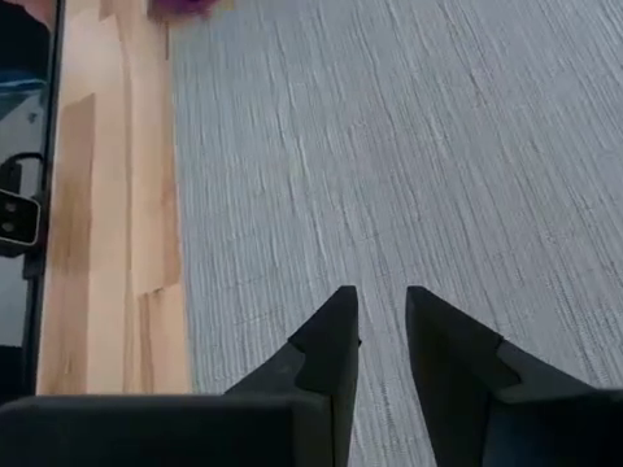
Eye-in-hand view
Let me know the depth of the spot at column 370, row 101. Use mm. 273 mm
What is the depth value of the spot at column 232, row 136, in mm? 318 mm
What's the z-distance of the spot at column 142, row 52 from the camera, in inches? 15.7 in
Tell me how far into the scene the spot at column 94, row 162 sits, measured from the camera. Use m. 0.382 m
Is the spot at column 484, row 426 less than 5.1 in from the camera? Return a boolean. True
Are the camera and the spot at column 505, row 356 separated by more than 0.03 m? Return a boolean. True
